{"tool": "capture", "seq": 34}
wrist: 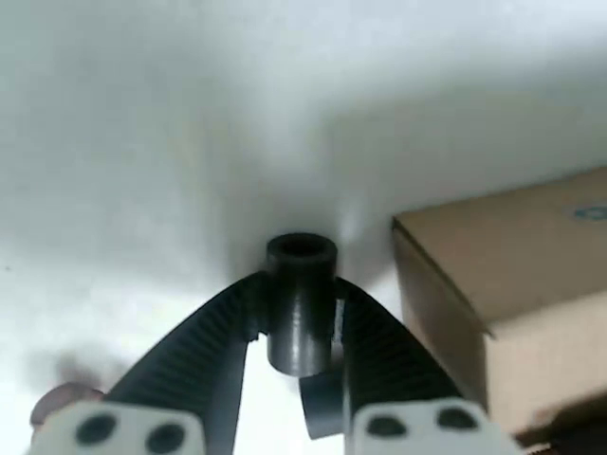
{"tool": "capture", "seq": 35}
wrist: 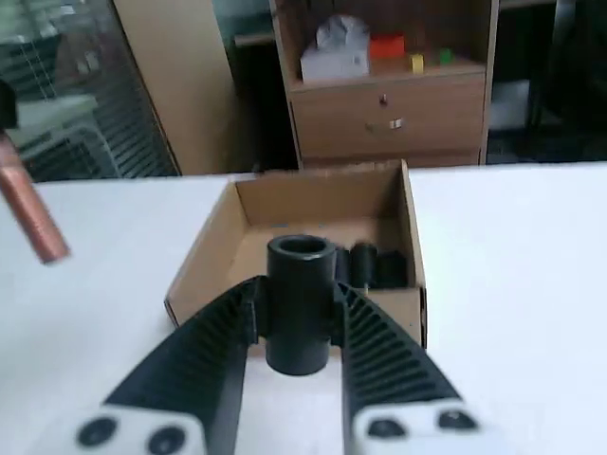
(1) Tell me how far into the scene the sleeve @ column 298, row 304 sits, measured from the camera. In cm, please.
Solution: 12.3 cm.
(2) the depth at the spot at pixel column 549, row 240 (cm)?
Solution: 30.5 cm.
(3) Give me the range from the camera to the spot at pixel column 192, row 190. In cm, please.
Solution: 46.6 cm.
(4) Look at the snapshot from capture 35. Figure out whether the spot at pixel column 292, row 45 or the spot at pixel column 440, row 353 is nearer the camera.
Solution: The spot at pixel column 440, row 353.
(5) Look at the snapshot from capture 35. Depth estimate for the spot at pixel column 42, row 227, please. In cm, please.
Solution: 12.5 cm.
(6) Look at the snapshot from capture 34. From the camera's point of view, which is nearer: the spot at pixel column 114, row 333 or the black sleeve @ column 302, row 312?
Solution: The black sleeve @ column 302, row 312.
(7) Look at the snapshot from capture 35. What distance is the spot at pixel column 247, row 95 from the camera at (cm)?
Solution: 137.1 cm.
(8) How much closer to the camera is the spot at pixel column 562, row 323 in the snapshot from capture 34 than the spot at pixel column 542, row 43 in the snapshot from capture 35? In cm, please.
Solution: 123.4 cm.
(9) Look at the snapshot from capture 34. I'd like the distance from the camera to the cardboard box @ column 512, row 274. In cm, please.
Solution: 10.7 cm.
